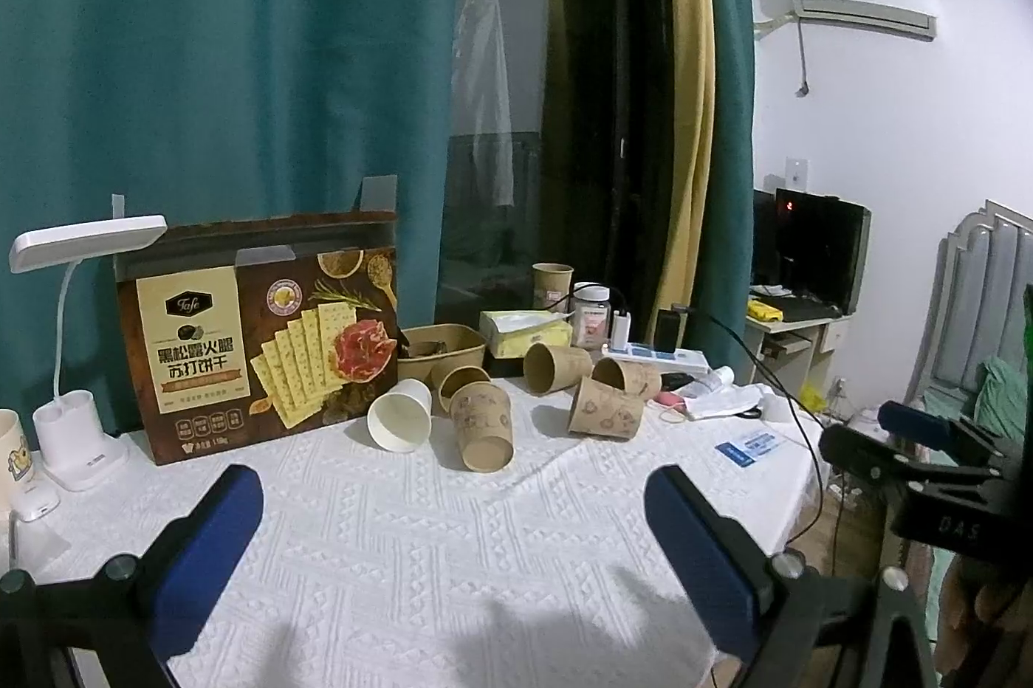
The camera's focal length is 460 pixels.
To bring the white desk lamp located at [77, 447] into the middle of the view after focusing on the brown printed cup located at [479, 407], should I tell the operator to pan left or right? Left.
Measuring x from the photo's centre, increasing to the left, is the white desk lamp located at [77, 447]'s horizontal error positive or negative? Positive.
